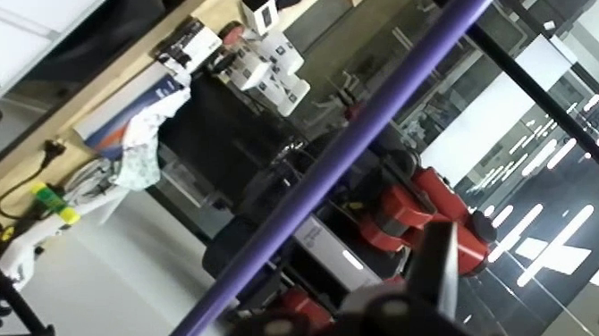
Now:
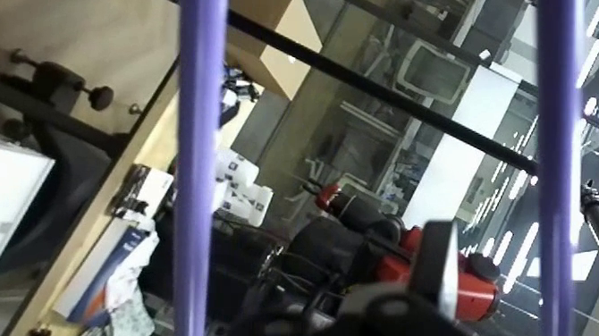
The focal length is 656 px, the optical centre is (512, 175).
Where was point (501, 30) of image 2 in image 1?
[569, 9]
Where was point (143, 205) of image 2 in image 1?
[186, 59]
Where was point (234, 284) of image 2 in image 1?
[246, 163]
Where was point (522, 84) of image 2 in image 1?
[576, 66]
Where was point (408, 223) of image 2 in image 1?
[424, 162]
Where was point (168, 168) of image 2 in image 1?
[220, 31]
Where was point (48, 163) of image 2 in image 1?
out of view
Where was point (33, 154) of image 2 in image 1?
out of view
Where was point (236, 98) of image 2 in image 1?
out of view
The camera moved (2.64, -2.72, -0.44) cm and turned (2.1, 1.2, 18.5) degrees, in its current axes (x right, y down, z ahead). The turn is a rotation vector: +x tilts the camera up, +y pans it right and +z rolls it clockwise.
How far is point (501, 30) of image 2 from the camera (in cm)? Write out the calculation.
In image 1: (569, 9)
Lens distortion: small
Without the rotation = (569, 9) rotated by (-2.1, -1.2, -18.5) degrees = (504, 27)
Shift in x = 504 − 501 = 3 px, too small to triangulate
Depth by eye ≈ 417.5 cm
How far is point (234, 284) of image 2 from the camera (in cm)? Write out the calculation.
In image 1: (246, 163)
Lens distortion: small
Without the rotation = (246, 163) rotated by (-2.1, -1.2, -18.5) degrees = (243, 275)
Shift in x = 243 − 234 = 9 px, too small to triangulate
Depth by eye ≈ 176.7 cm
